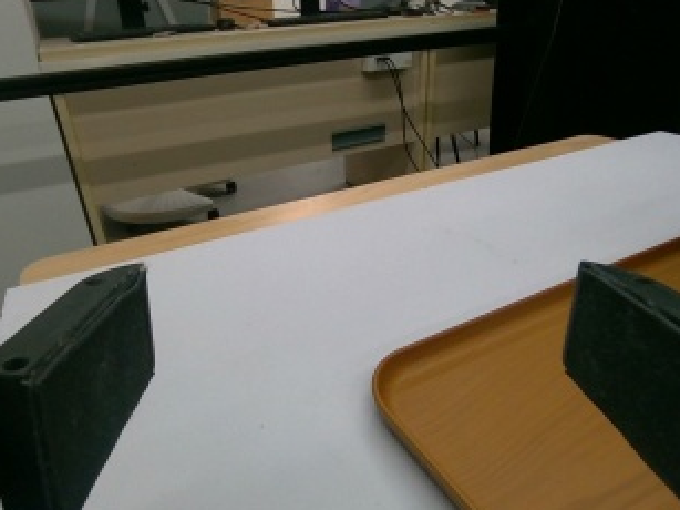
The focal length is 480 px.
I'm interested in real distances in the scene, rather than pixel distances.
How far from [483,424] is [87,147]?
4.261 ft

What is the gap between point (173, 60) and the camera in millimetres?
978

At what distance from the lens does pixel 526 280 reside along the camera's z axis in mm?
353

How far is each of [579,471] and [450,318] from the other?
0.392 ft

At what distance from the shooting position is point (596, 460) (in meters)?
0.214

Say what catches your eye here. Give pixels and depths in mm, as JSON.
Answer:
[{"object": "tray", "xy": [501, 424], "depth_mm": 232}]

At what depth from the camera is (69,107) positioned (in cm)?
117.4

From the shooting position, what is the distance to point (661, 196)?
483 millimetres

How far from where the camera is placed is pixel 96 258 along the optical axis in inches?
17.14

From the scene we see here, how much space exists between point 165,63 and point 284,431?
939mm

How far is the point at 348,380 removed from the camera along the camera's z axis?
0.265 metres

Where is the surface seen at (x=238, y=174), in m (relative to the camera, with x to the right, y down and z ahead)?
(-0.316, -0.249, 1.467)

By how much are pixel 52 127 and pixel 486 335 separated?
123.4 centimetres

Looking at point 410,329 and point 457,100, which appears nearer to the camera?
point 410,329

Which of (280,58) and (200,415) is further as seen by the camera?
(280,58)

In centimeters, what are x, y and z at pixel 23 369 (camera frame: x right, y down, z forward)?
(-4.1, 1.5, 5.9)

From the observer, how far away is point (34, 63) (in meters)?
1.110
